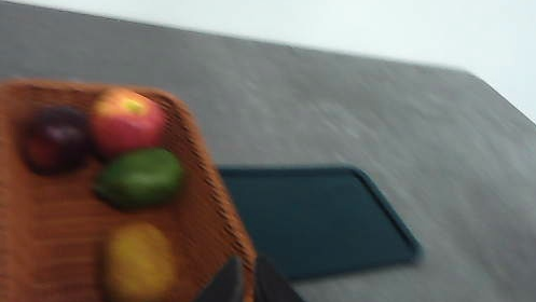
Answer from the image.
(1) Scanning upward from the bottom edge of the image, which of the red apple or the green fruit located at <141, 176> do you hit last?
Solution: the red apple
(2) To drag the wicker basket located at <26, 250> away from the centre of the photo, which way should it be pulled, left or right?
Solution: left
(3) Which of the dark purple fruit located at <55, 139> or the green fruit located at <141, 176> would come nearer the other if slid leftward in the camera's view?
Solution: the green fruit
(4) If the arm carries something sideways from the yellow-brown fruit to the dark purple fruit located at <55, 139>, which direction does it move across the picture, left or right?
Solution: left
